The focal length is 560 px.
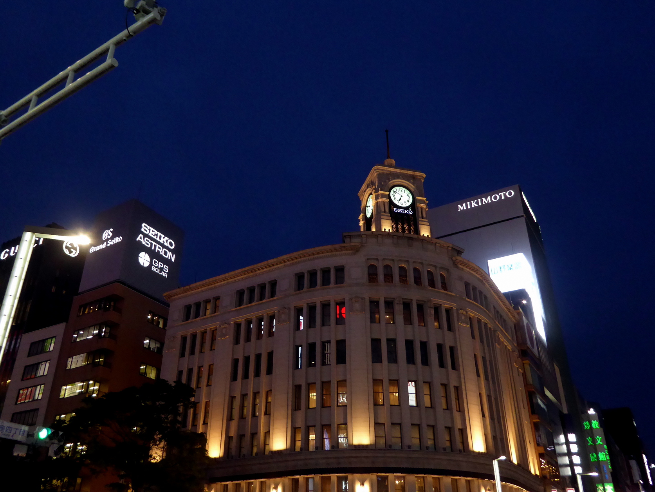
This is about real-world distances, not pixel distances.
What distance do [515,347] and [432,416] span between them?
26.1 m

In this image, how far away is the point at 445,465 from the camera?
46.4 metres

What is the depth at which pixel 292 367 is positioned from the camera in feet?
171

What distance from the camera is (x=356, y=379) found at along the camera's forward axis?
4893 centimetres

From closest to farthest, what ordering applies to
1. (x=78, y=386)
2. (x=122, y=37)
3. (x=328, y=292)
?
(x=122, y=37), (x=328, y=292), (x=78, y=386)

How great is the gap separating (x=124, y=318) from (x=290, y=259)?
87.8ft

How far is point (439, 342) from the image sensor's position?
52676 mm

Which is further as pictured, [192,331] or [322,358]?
[192,331]

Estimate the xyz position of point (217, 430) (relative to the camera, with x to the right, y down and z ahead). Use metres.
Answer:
(-10.52, 17.67, 53.37)

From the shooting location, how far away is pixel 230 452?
51752mm

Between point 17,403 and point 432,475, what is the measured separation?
184 feet

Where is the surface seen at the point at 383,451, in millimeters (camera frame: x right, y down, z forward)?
(4558, 16778, 45742)

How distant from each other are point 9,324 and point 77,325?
6558 centimetres

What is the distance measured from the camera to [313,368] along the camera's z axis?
51.4 metres

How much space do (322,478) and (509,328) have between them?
35.2 metres

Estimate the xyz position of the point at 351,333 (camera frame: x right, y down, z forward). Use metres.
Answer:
(2.18, 8.05, 51.35)

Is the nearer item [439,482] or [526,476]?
[439,482]

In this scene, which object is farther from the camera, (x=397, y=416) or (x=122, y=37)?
(x=397, y=416)

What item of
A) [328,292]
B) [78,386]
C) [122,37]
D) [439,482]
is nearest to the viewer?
[122,37]

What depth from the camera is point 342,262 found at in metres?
55.9

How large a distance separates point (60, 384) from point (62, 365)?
2.51 metres

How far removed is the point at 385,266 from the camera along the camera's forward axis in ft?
184

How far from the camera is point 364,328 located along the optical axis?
51.6 meters
